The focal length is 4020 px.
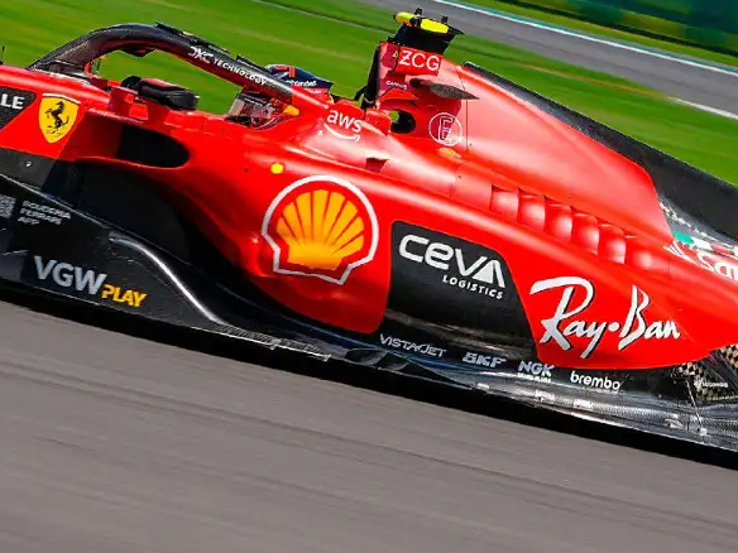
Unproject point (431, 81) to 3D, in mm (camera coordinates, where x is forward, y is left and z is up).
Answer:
(13411, -209, 652)

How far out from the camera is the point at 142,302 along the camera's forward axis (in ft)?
40.9

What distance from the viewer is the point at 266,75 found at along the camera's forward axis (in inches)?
515

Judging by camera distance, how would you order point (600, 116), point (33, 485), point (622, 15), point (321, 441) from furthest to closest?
point (622, 15), point (600, 116), point (321, 441), point (33, 485)

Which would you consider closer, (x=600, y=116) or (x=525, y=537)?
(x=525, y=537)

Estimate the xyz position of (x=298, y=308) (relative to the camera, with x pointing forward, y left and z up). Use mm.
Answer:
(12692, 222, -102)

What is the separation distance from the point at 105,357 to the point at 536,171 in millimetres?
2155

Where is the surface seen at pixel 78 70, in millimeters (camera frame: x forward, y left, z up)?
(13397, 969, 690)

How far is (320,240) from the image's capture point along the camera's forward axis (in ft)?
41.3

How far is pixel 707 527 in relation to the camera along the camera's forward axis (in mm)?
11431

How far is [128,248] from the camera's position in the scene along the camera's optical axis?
1246 cm

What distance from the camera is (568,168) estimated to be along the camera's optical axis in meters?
13.6

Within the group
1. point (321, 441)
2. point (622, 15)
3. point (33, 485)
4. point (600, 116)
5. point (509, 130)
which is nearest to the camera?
point (33, 485)

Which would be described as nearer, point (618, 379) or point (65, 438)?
point (65, 438)

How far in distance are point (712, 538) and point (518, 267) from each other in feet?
6.04

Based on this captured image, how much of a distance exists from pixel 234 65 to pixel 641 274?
148cm

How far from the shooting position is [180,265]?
12609 mm

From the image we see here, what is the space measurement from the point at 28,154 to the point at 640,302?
204cm

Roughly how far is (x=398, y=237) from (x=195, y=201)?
0.65 metres

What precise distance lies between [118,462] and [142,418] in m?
0.94

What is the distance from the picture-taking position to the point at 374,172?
42.1 ft

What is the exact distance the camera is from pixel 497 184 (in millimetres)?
13269

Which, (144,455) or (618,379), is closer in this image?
(144,455)
